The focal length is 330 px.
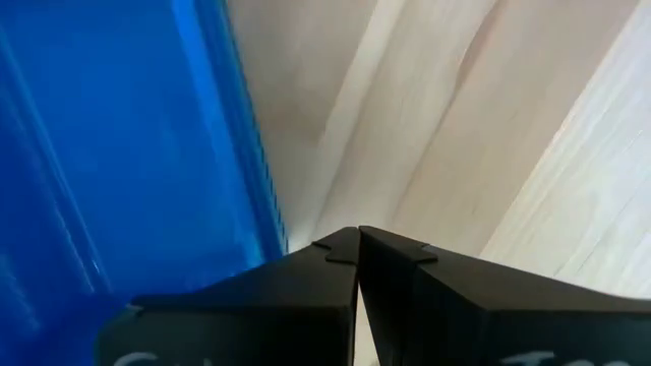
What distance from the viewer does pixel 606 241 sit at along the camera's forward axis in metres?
0.157

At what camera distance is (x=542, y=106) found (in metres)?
0.144

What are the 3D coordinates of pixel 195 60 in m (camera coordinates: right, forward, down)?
(-0.060, 0.149, -0.057)

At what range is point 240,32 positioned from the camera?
146 mm

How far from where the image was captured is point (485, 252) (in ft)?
0.533

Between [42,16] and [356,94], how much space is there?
14.7cm

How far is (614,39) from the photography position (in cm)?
13.5

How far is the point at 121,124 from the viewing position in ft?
0.524

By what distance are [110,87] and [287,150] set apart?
8.9 centimetres

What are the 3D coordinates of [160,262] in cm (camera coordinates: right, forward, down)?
(-9.3, 18.1, 4.3)

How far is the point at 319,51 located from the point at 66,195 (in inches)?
6.05

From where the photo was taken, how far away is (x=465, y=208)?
0.158 meters

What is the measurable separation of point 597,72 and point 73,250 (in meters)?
0.276

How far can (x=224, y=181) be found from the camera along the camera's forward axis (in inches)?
6.49

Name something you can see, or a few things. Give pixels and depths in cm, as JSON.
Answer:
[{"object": "blue basket", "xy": [121, 153], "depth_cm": 16.4}]
